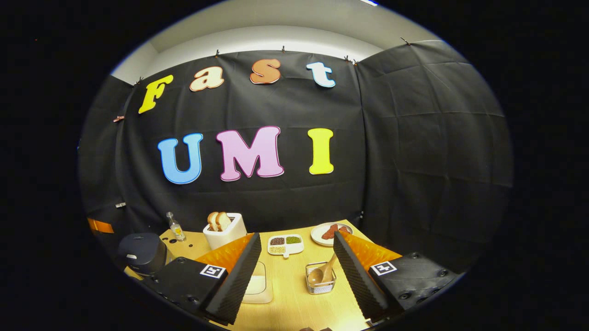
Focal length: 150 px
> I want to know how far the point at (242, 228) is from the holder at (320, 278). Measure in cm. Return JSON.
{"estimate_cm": 45.1}
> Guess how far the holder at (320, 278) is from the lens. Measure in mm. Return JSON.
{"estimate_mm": 298}
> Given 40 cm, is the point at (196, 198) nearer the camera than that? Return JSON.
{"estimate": false}
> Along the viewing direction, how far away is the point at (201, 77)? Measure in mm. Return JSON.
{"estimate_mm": 647}
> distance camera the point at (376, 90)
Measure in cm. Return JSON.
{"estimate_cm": 88.9}
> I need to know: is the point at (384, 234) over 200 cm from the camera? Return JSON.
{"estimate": false}
